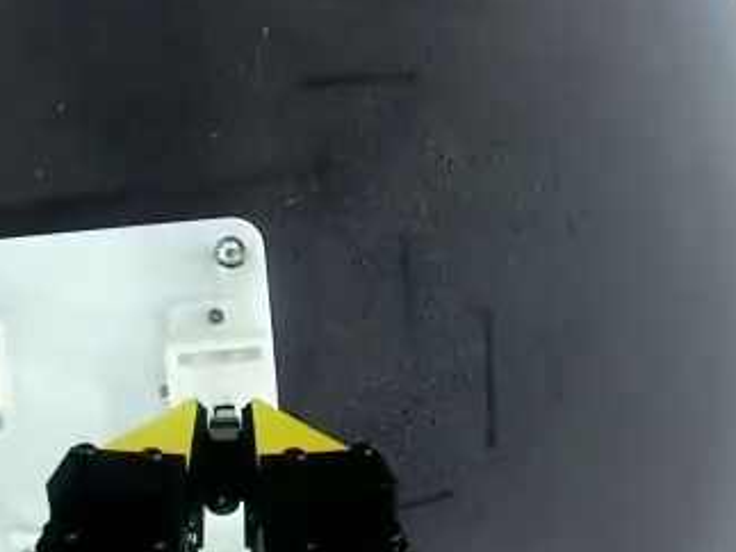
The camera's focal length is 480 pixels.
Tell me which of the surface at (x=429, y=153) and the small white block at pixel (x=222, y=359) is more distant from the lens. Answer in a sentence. For the surface at (x=429, y=153) versus the small white block at pixel (x=222, y=359), the deeper object is the surface at (x=429, y=153).
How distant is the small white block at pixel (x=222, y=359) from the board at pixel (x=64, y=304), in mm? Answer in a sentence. Measured in 3D, the distance from the board at pixel (x=64, y=304) to the small white block at pixel (x=222, y=359) is 56 mm.
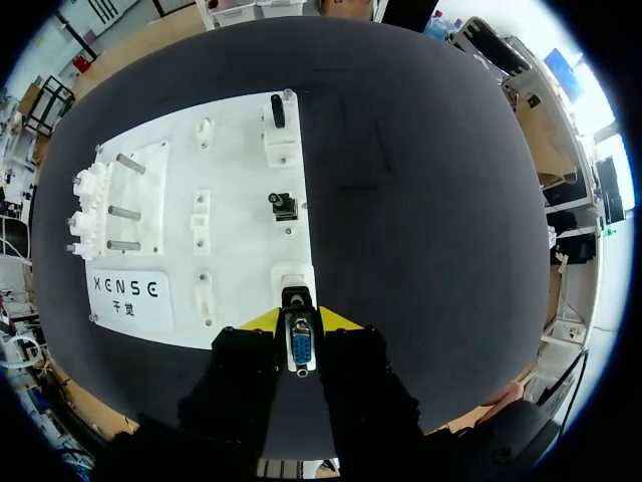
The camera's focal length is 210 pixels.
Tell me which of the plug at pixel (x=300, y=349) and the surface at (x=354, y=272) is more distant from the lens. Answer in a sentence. For the plug at pixel (x=300, y=349) versus the surface at (x=354, y=272), the deeper object is the surface at (x=354, y=272).
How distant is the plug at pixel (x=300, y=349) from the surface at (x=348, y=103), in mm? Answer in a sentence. Measured in 3D, the distance from the surface at (x=348, y=103) to the plug at pixel (x=300, y=349) is 232 mm.
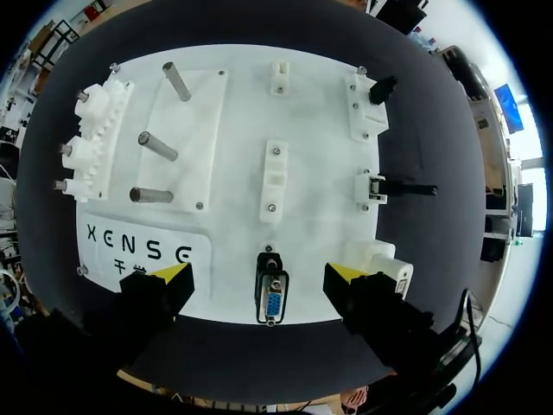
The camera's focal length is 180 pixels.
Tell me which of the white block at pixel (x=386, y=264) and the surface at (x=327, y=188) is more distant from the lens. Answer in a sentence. For the white block at pixel (x=386, y=264) versus the surface at (x=327, y=188), the deeper object is the surface at (x=327, y=188).
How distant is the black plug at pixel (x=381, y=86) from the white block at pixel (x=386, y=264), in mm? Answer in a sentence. Measured in 3D, the distance from the white block at pixel (x=386, y=264) to the black plug at pixel (x=381, y=86) is 127 mm.
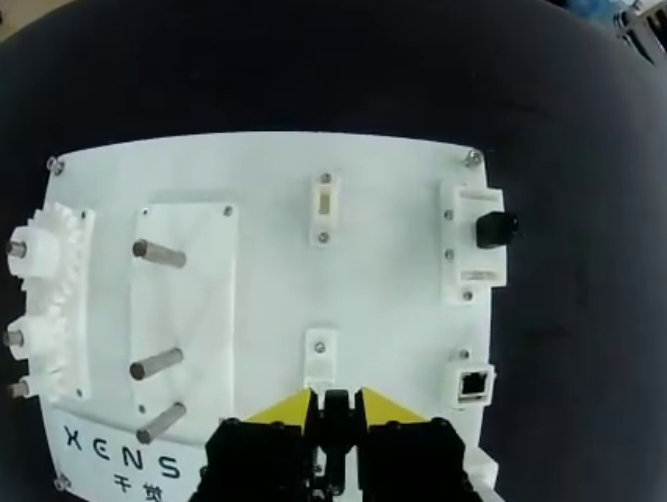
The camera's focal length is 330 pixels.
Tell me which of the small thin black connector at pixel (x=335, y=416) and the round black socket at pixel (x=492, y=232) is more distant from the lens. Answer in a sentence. For the small thin black connector at pixel (x=335, y=416) versus the round black socket at pixel (x=492, y=232), the deeper object is the round black socket.
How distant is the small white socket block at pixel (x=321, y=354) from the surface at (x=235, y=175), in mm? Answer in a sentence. Measured in 3D, the distance from the surface at (x=235, y=175) to the small white socket block at pixel (x=321, y=354) is 105 mm.
